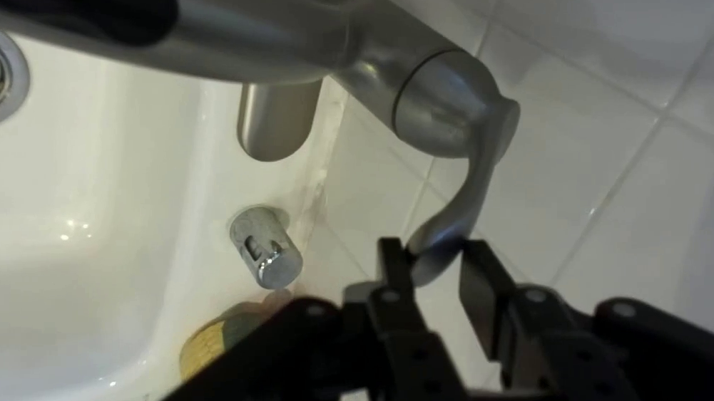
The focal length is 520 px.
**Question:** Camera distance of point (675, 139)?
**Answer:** Depth: 23cm.

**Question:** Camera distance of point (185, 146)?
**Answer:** Depth: 42cm.

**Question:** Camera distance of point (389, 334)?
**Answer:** Depth: 10cm.

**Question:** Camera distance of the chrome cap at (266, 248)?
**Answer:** Depth: 42cm.

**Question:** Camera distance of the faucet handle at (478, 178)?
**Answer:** Depth: 19cm.

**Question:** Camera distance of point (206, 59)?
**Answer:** Depth: 14cm.

